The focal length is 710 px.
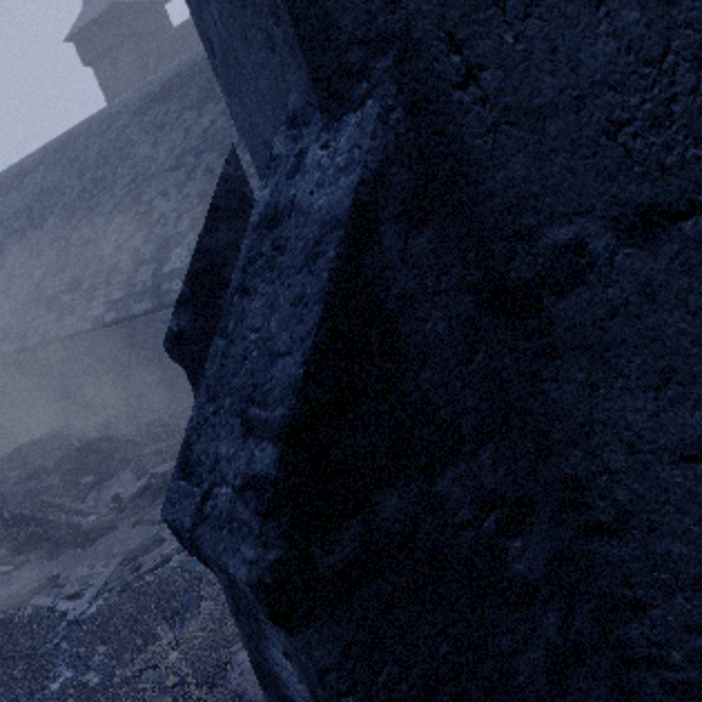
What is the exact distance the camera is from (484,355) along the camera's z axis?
230 centimetres

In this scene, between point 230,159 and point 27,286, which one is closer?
point 230,159

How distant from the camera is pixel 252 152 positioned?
16.1 ft

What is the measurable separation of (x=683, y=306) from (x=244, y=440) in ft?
4.07

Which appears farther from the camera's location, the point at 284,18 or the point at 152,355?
the point at 152,355

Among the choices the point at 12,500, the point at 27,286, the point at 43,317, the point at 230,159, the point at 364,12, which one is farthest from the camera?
the point at 27,286

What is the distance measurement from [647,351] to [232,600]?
4.90 ft

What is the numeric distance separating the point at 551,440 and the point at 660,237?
28.3 inches

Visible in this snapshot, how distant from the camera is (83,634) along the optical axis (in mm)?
9062

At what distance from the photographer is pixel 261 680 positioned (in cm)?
249

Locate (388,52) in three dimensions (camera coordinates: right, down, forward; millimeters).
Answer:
(91, -864, 2115)

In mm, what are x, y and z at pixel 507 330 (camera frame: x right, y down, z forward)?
(458, -62, 2330)

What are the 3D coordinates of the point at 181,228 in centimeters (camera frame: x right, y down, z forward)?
(-461, -327, 1850)

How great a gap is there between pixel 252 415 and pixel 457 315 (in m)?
0.69

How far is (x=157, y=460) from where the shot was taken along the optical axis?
47.9 feet

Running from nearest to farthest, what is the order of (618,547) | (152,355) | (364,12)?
(364,12) < (618,547) < (152,355)

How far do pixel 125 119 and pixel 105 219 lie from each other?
4.23 metres

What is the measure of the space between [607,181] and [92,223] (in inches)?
848

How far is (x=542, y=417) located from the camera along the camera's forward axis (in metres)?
2.41

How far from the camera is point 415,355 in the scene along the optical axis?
2.13 m

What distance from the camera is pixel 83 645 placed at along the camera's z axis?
891cm

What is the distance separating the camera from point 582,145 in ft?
6.64

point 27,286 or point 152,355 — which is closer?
point 152,355
